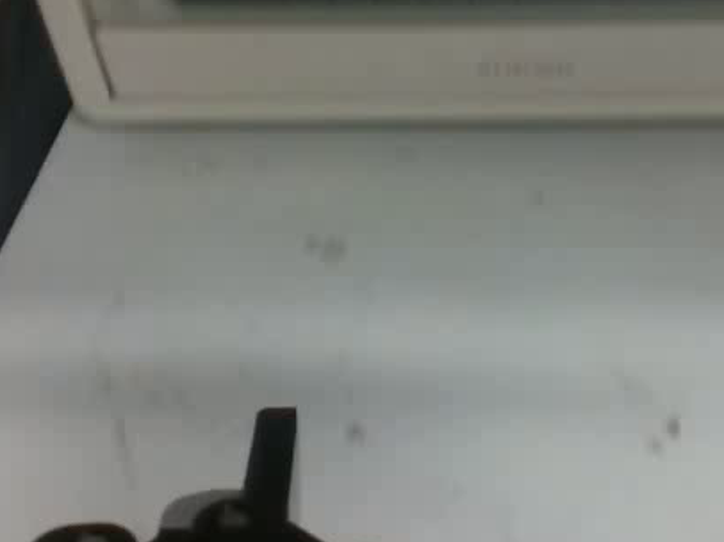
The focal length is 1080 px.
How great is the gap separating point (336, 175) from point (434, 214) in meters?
0.053

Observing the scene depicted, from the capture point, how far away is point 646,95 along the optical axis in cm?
49.8

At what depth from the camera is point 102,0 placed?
47.8cm

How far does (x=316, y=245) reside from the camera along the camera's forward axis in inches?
19.39

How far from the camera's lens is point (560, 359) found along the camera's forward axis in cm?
45.2

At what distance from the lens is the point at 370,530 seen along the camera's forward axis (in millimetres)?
413

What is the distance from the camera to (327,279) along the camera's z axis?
0.481 meters

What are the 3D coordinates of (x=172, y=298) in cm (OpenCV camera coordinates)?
(-8.4, 1.2, 47.9)

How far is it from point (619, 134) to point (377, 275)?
0.144m

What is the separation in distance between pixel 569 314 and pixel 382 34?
151mm

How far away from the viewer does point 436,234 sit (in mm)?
494

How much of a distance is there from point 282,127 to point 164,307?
118 millimetres

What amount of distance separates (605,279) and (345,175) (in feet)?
0.434

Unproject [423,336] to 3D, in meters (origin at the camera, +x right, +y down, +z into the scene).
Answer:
(0.026, 0.028, 0.462)

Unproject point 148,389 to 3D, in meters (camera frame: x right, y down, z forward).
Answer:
(-0.089, 0.050, 0.453)

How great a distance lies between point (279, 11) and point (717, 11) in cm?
19.5

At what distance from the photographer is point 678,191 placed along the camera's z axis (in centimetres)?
50.2

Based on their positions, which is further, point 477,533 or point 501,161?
point 501,161

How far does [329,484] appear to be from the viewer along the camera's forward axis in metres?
0.425
